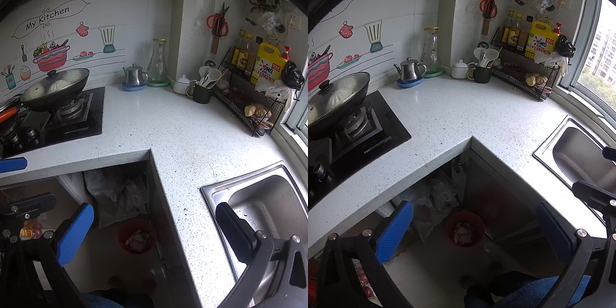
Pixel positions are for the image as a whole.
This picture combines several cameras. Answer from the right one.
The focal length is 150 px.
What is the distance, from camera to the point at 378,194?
0.915 feet

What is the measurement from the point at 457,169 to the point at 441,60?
1.938 ft

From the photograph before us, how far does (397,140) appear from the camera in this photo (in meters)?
0.369

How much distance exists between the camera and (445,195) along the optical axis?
0.819 meters

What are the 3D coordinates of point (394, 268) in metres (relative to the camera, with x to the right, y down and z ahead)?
(-0.489, 0.772, 0.688)

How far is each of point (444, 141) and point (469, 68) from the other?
0.441 metres

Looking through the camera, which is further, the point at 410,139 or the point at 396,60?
the point at 396,60

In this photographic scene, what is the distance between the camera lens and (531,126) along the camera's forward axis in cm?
44.5

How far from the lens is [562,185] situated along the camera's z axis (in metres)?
0.308

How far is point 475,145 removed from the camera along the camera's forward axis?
1.331 feet

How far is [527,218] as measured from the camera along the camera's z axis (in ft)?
1.354

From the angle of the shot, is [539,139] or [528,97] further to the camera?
[528,97]

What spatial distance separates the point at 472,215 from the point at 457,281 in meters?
0.502

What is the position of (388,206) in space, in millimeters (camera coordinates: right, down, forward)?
(-298, 207, 505)

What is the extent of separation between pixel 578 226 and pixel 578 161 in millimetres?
465

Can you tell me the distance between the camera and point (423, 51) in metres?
0.550
